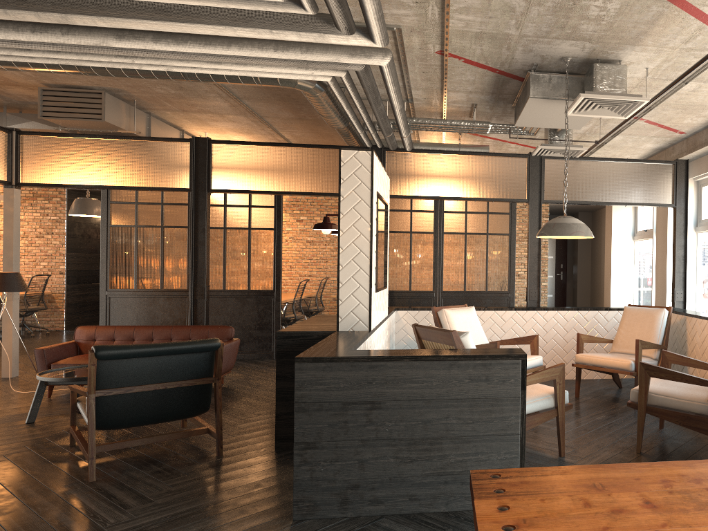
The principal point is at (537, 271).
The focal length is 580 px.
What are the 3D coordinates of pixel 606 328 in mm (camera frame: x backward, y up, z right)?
(-6726, -664, 824)

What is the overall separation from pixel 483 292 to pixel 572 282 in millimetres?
6898

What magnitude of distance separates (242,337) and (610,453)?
5852mm

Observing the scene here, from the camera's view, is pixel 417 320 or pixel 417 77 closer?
pixel 417 77

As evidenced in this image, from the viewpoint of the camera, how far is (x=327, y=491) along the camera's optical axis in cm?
292

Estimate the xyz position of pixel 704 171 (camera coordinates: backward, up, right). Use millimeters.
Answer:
(-7995, 1392, 2337)

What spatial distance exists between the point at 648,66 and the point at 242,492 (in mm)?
4473

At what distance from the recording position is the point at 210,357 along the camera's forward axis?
3887 millimetres

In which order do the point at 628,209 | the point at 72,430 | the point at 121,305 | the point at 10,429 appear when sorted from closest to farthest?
the point at 72,430 → the point at 10,429 → the point at 121,305 → the point at 628,209

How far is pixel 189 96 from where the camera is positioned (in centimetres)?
624

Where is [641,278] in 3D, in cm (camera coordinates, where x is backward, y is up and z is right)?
(-1097, -13, 200)

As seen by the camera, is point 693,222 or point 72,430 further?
point 693,222

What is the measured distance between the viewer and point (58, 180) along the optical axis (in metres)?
6.45

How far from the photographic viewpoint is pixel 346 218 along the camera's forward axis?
4050 mm

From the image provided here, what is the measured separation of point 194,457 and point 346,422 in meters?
1.64

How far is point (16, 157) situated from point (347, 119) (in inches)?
148

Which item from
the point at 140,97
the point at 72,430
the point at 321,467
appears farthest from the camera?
the point at 140,97

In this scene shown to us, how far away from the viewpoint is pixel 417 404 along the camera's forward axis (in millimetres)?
2991

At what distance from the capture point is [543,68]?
17.1 feet

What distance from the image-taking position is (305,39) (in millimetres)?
3603

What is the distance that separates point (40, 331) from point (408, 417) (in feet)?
37.2

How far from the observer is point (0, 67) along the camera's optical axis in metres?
4.36

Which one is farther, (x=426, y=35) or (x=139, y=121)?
(x=139, y=121)
